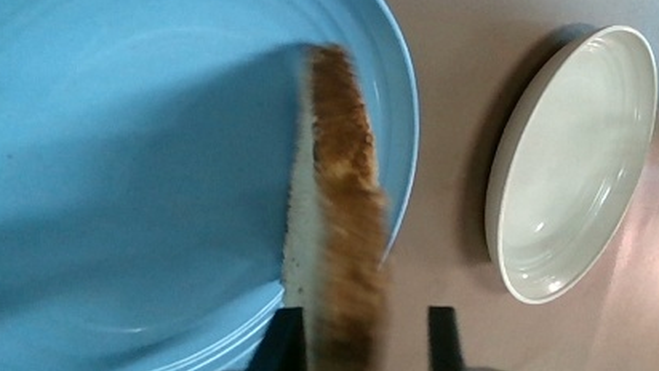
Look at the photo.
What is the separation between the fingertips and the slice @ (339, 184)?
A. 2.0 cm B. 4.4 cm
B
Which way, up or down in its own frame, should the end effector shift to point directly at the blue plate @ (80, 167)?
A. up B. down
A
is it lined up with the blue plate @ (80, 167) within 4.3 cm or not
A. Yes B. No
B
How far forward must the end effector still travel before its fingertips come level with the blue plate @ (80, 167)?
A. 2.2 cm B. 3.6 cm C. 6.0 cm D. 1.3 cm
B
